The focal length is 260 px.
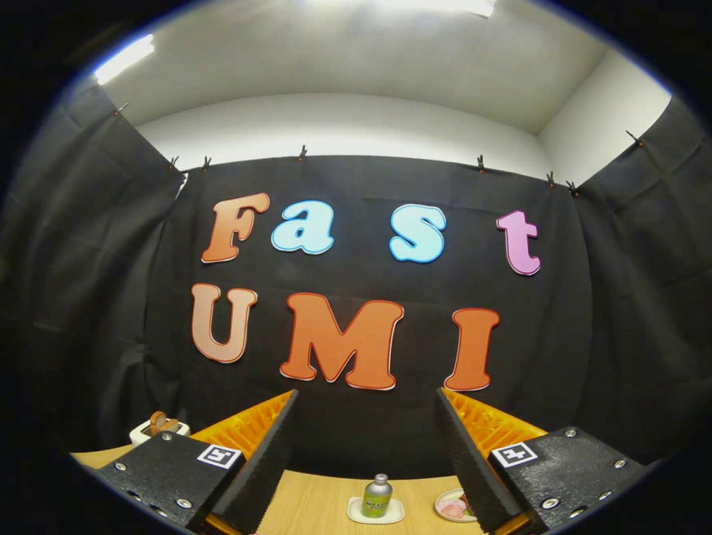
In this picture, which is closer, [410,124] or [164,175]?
[164,175]

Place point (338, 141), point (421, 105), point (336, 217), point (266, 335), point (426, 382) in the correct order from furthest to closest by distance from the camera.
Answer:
point (421, 105), point (338, 141), point (336, 217), point (266, 335), point (426, 382)

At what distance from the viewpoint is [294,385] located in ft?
1.159

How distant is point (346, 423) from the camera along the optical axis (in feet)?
1.068

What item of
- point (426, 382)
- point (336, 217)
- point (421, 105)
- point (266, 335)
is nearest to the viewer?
point (426, 382)

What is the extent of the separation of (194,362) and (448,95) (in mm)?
1250

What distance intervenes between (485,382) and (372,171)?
46.7cm

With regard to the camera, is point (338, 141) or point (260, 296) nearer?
point (260, 296)

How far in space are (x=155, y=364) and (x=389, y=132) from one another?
37.65 inches

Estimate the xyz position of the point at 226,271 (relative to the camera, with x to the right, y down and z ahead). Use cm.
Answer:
(-23.4, 0.4, 43.3)

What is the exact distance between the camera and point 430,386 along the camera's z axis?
0.339 metres

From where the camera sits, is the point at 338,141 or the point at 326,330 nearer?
the point at 326,330

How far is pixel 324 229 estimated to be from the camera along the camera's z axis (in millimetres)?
436

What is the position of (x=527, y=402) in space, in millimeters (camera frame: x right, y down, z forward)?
(287, 255, 312)

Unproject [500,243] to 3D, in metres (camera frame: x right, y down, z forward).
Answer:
(0.253, -0.052, 0.410)

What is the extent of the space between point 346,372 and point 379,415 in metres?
0.092

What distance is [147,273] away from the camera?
439 mm

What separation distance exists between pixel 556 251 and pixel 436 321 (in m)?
0.295

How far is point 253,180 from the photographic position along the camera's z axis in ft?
1.611

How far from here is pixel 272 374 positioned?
0.364m

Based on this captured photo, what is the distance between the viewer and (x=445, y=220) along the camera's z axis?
0.428 m

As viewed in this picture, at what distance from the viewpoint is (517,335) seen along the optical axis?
356 millimetres

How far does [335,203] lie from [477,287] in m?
0.292
